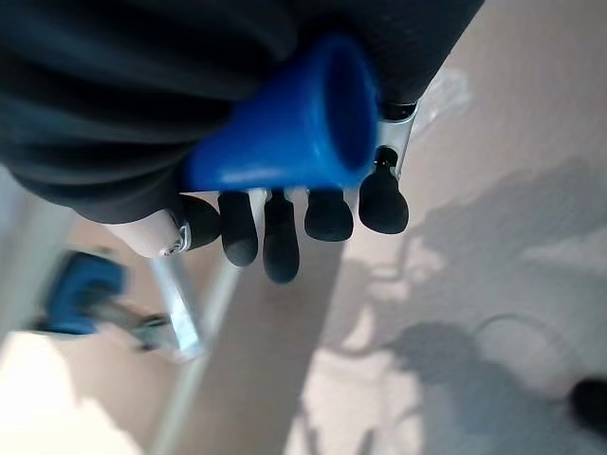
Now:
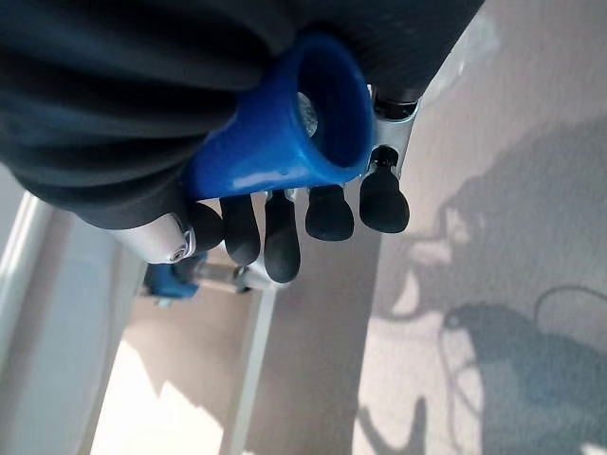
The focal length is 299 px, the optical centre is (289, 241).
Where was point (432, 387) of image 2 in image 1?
[375, 429]
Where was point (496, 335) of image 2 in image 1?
[440, 381]
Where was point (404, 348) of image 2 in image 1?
[351, 385]
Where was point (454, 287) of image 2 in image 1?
[406, 328]
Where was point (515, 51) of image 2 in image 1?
[484, 109]
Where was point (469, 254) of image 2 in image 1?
[423, 297]
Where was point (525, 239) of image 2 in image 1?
[476, 289]
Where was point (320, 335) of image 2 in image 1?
[269, 362]
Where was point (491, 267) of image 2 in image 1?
[442, 313]
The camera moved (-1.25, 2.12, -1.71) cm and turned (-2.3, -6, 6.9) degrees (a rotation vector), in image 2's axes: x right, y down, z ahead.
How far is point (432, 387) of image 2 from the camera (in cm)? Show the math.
Match in image 1: (375, 429)
Lens distortion: small
Without the rotation = (375, 429) rotated by (2.3, 6, -6.9) degrees = (430, 406)
Parallax in y = 406 − 387 = 19 px
Pixels from centre = 406 − 241 = 165 px
Depth = (focal length × move down − pixels from centre × move ahead) ÷ parallax = (299 × 2.12 − 165 × (-1.71)) ÷ 19 = (633.88 − (-282.15)) ÷ 19 = 916.03 ÷ 19 = 48.2 cm
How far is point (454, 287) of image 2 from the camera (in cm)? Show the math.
Match in image 1: (406, 328)
Lens distortion: small
Without the rotation = (406, 328) rotated by (2.3, 6, -6.9) degrees = (452, 302)
Parallax in y = 302 − 287 = 15 px
Pixels from centre = 302 − 241 = 61 px
Depth = (focal length × move down − pixels from centre × move ahead) ÷ parallax = (299 × 2.12 − 61 × (-1.71)) ÷ 15 = (633.88 − (-104.31)) ÷ 15 = 738.19 ÷ 15 = 49.2 cm
